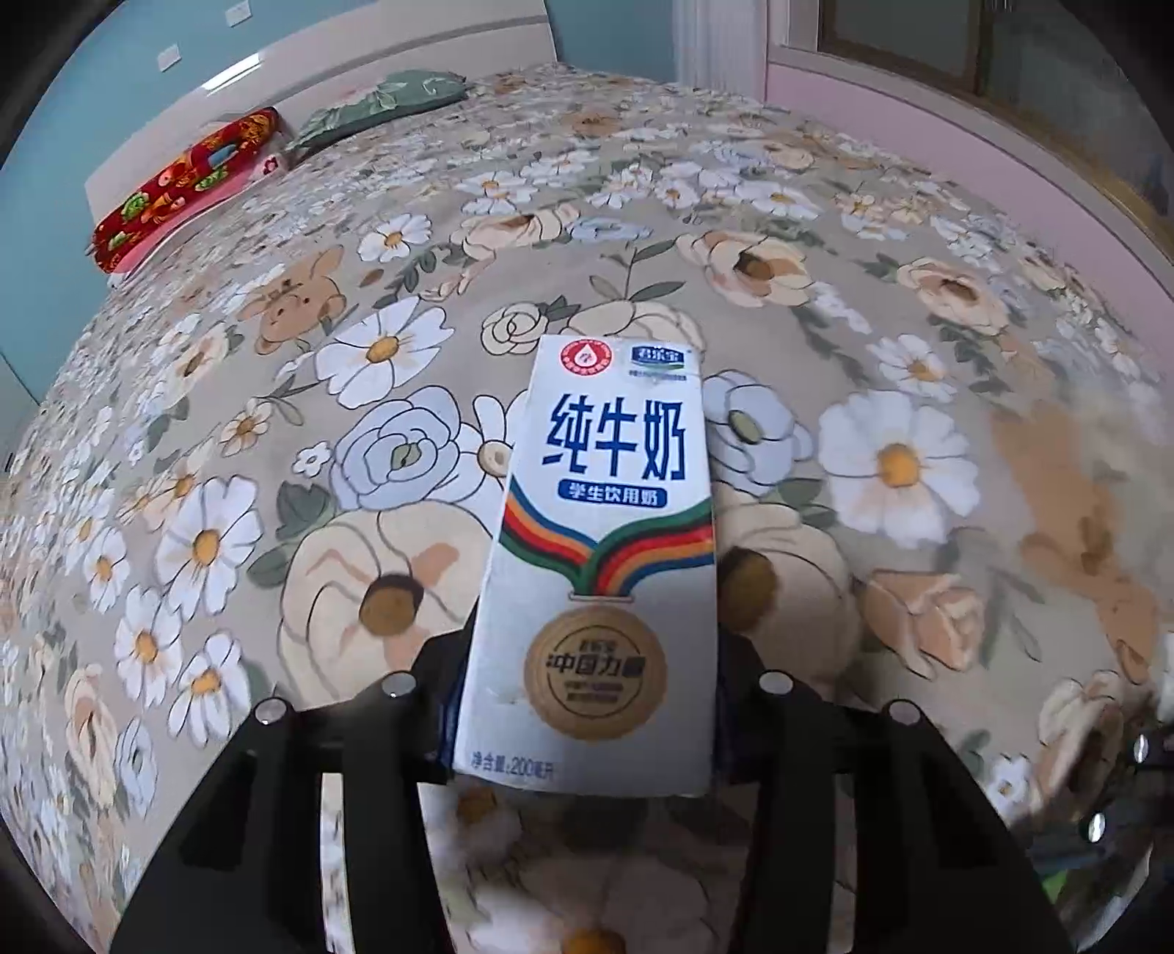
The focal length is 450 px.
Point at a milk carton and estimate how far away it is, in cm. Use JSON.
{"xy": [593, 657], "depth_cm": 8.1}
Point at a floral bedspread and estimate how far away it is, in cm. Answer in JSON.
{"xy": [279, 428], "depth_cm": 18.6}
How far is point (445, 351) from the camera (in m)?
0.202
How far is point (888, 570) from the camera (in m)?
0.127
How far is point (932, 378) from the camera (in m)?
0.170
